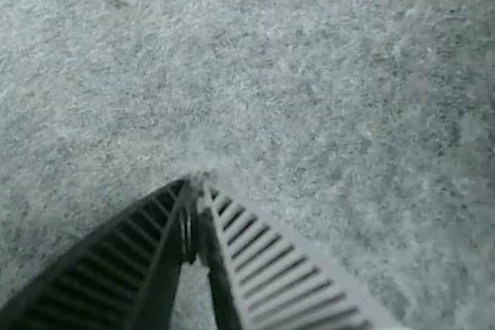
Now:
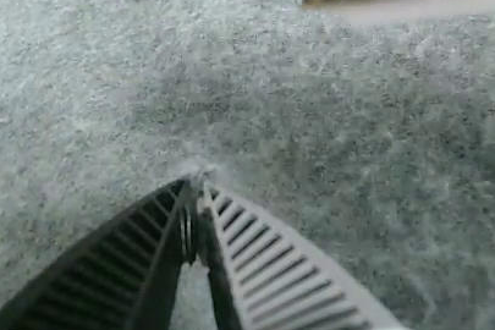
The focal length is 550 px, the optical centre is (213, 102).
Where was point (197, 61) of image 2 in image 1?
[178, 66]
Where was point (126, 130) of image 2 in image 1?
[108, 136]
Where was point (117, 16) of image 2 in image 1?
[98, 22]
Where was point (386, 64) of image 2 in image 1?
[365, 64]
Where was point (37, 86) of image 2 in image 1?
[18, 94]
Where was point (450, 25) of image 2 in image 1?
[426, 23]
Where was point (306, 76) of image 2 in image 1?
[286, 78]
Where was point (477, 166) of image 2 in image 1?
[455, 163]
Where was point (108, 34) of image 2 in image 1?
[89, 41]
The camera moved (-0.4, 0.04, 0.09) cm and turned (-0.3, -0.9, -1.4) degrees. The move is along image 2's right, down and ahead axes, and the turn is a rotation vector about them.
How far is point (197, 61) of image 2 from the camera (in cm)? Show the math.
Same point in image 1: (178, 66)
Lens distortion: small
With the camera's turn undone = (178, 66) rotated by (0.3, 0.9, 1.4) degrees = (188, 62)
Shift in x = 188 - 197 = -9 px, too small to triangulate
Depth: about 24.1 cm
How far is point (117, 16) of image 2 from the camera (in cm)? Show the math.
Same point in image 1: (98, 22)
Lens distortion: small
With the camera's turn undone = (98, 22) rotated by (0.3, 0.9, 1.4) degrees = (109, 17)
Shift in x = 109 - 117 = -8 px, too small to triangulate
Depth: about 27.1 cm
